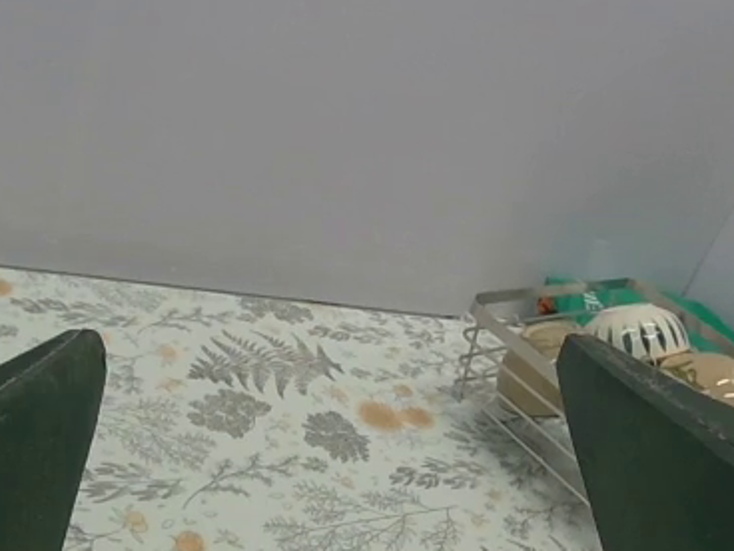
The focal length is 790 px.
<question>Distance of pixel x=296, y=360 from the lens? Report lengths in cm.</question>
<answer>72.6 cm</answer>
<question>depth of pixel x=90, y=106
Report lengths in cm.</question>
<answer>68.1 cm</answer>
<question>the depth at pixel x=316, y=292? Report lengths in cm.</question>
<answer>87.4 cm</answer>
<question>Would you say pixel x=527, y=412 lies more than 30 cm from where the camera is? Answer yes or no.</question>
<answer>yes</answer>
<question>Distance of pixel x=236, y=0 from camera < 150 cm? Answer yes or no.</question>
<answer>yes</answer>
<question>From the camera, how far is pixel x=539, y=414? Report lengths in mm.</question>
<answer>676 mm</answer>
